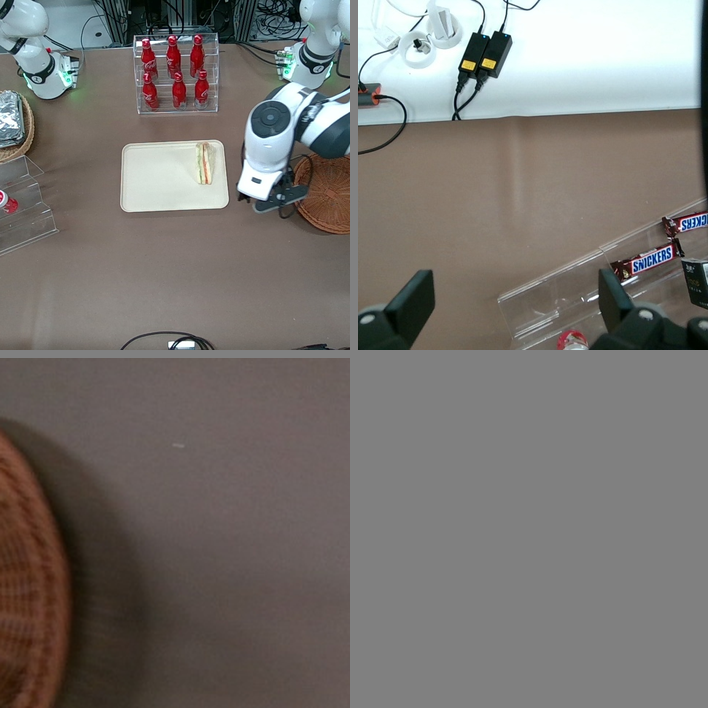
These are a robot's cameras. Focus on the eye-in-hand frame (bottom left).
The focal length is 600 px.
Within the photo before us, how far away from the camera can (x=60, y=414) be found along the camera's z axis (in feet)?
1.418

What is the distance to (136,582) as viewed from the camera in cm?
41.4

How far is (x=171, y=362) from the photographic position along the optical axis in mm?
407

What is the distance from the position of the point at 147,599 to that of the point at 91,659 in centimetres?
5.8

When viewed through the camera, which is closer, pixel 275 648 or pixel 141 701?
pixel 275 648

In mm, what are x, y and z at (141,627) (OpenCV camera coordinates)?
(-22, 64, 413)

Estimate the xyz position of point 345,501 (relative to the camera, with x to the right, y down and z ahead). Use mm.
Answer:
(109, -20, 370)

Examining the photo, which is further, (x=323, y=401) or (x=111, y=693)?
(x=111, y=693)

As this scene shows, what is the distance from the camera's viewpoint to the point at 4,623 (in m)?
0.428

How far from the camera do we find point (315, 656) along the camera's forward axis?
37.6cm

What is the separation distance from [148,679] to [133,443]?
160 mm

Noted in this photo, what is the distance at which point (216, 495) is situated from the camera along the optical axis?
397mm

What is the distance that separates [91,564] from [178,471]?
87 millimetres

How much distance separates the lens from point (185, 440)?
0.404 metres

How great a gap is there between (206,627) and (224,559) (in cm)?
4.7

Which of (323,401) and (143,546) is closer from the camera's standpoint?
(323,401)

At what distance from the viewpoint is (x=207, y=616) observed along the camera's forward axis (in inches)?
15.70

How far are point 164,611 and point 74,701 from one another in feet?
0.298

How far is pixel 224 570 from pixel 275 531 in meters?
0.042

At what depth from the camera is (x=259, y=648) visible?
388 millimetres

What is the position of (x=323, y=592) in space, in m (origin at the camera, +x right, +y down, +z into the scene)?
(0.095, 0.039, 0.375)
